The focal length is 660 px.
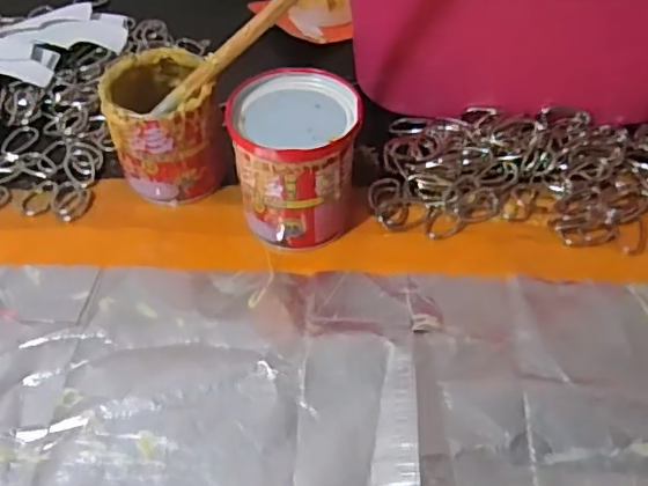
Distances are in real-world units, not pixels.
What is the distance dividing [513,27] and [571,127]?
8.0 centimetres

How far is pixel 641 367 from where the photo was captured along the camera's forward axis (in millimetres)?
330

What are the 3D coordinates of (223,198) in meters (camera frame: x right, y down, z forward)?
(-0.062, -0.028, 0.408)

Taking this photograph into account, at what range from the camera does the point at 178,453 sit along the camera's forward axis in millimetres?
299

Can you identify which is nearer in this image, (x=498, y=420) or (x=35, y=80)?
(x=498, y=420)

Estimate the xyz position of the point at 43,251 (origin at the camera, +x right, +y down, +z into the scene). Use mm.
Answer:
(-160, 5, 374)

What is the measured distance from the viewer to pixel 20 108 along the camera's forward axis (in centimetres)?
44.8

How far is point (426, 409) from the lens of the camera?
0.312 metres

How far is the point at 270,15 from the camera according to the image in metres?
0.337

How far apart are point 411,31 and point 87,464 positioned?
0.295 meters

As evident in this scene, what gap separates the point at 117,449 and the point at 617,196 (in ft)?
1.041

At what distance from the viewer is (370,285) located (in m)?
0.360

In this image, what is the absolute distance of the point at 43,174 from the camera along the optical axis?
1.357ft

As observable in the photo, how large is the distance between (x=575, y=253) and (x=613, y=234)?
0.096 ft

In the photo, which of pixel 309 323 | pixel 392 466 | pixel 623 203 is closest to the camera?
pixel 392 466

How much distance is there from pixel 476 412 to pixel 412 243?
10.7 cm

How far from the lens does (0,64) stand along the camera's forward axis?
449 mm

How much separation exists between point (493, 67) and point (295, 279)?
0.185 m

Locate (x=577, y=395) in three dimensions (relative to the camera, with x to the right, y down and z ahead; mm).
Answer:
(123, 74, 319)

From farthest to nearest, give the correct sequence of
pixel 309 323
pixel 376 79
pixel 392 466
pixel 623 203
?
1. pixel 376 79
2. pixel 623 203
3. pixel 309 323
4. pixel 392 466

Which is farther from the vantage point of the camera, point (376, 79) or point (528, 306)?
point (376, 79)

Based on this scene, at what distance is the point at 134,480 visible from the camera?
0.950ft

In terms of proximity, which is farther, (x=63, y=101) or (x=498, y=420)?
(x=63, y=101)
